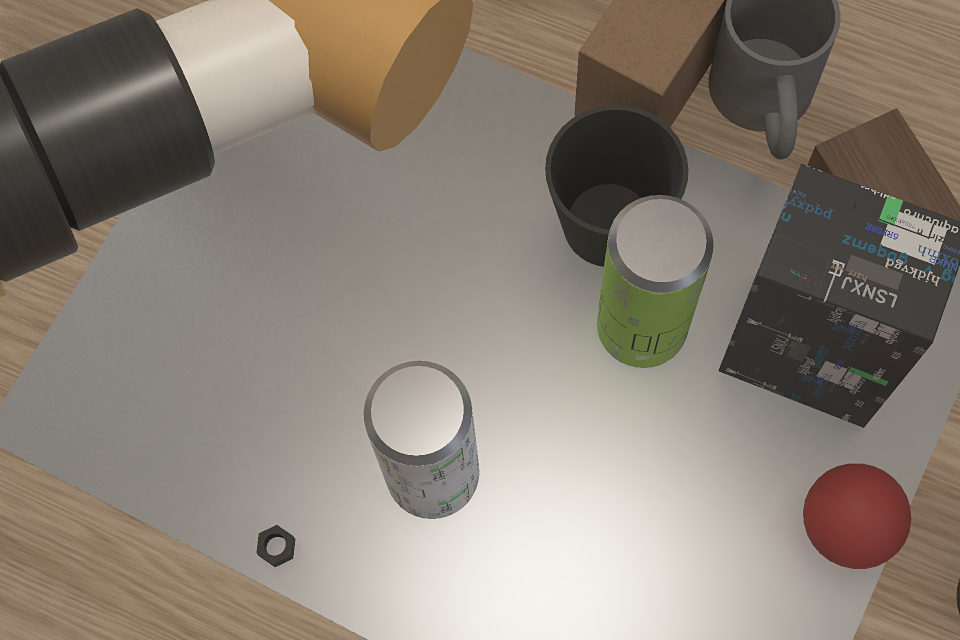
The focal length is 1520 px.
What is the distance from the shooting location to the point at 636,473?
85.9 cm

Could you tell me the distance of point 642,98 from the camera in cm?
86.3

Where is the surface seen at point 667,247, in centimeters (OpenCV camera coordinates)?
(9.4, -3.6, 76.0)

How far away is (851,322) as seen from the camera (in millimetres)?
735

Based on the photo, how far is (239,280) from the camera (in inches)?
35.59

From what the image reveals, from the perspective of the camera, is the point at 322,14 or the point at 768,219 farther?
the point at 768,219

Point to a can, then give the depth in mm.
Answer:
[652,279], 754 mm

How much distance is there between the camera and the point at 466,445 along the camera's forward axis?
2.455ft

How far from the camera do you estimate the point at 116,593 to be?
0.846 metres

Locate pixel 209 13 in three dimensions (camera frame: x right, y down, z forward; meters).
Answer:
(-0.103, -0.117, 0.578)

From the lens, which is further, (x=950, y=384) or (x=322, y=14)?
(x=950, y=384)

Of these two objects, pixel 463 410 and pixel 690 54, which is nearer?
pixel 463 410

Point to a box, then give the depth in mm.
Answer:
(844, 297), 726 mm

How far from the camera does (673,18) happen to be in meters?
0.862

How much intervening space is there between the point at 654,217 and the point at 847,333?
0.111 meters

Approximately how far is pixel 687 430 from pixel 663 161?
15.4cm

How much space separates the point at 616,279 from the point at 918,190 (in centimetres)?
21.9

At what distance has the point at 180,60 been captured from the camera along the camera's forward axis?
566 mm

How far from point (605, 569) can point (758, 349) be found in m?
0.148
